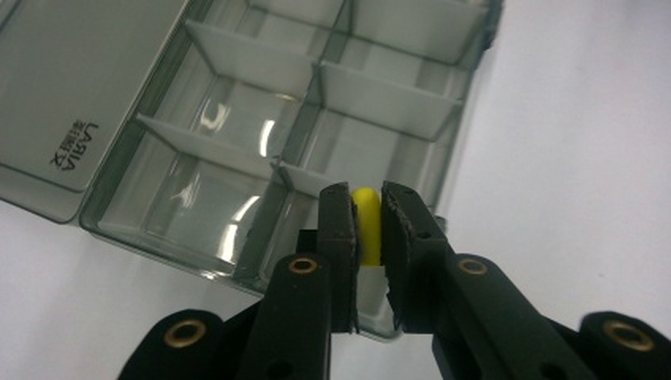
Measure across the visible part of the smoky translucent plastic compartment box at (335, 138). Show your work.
True size ≈ 13.2 cm
Opposite edges: (150, 83), (444, 171)
Apparent size = sqrt((444 - 150)^2 + (171 - 83)^2) = 307 px
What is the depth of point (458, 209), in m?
0.176
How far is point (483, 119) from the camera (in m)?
0.188
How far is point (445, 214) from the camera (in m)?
0.176
